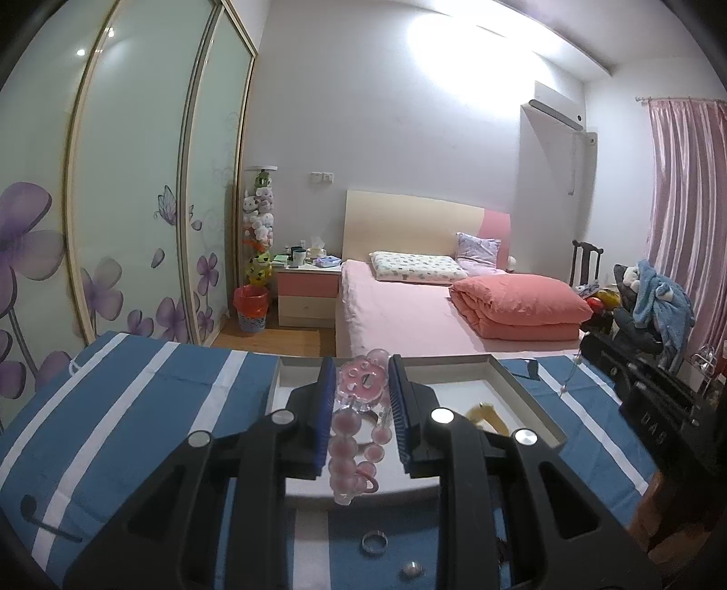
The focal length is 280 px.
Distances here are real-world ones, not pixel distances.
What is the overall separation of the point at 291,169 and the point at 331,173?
31.4cm

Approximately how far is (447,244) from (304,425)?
90.17 inches

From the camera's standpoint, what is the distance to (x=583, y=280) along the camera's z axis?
202.3 cm

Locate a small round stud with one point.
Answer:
[411, 568]

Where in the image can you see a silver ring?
[374,541]

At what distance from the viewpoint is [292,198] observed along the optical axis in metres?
2.05

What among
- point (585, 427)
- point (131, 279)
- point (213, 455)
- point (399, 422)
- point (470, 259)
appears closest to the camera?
point (213, 455)

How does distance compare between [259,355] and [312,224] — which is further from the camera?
[312,224]

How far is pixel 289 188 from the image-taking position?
2019 mm

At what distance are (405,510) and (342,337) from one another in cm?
123.4

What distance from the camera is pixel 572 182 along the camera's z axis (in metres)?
2.20

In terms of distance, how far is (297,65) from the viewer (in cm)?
166.5

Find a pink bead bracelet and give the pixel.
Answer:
[350,449]

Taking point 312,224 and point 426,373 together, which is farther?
point 312,224

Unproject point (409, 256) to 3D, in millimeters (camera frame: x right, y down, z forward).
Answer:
(355, -302, 2093)

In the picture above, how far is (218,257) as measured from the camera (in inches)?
69.96

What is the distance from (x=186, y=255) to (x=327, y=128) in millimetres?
1425

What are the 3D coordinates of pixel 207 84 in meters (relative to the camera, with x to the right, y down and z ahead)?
(-0.893, -1.214, 1.064)

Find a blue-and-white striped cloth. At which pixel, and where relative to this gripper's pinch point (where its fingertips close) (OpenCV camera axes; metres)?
[136,400], offset (-0.294, 0.101, 0.124)

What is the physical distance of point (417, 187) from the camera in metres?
2.12

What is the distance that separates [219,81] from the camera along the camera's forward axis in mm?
1189

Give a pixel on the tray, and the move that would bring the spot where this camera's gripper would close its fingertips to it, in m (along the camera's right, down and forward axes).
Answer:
[463,392], offset (0.143, 0.103, 0.233)
